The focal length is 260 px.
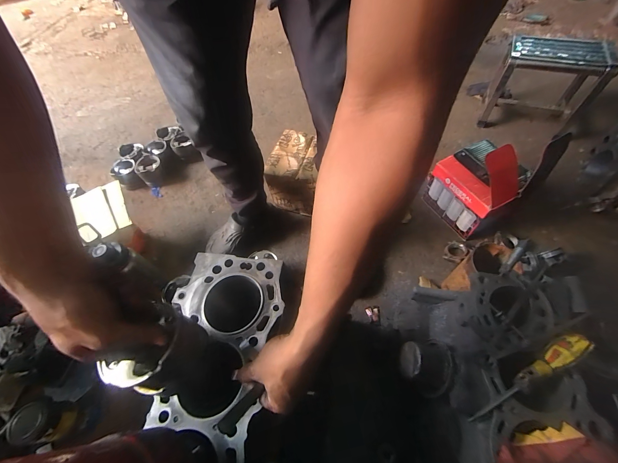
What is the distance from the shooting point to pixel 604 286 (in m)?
0.696

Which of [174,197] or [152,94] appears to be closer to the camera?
[174,197]

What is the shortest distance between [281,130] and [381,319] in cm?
90.5

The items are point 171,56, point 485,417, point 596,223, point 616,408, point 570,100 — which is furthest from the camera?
point 570,100

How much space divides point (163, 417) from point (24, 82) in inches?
15.47

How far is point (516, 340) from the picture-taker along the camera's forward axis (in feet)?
1.272

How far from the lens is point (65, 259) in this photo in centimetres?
23.2

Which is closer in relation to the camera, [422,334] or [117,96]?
[422,334]

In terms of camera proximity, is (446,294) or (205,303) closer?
(205,303)

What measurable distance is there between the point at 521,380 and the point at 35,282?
1.811ft

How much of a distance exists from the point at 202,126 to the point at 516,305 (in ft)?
1.986

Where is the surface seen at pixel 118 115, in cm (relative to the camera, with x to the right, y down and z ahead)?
(-93.8, -56.9, 128.6)

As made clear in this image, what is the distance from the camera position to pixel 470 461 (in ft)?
1.140

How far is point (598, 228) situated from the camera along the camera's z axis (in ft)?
2.583

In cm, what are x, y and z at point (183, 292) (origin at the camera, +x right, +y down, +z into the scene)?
(-20.7, 10.0, 43.2)

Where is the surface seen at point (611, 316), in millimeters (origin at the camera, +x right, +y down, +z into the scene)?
(790, 222, 684)

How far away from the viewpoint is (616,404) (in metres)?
0.504

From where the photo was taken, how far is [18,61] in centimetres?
22.2

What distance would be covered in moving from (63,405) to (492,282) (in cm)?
87.3

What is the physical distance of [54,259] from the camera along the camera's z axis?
0.225 metres

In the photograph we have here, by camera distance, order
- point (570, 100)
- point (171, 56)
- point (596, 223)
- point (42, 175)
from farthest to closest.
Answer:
point (570, 100) > point (596, 223) > point (171, 56) > point (42, 175)

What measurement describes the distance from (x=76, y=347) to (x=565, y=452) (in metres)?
0.558

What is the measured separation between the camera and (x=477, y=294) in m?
0.444
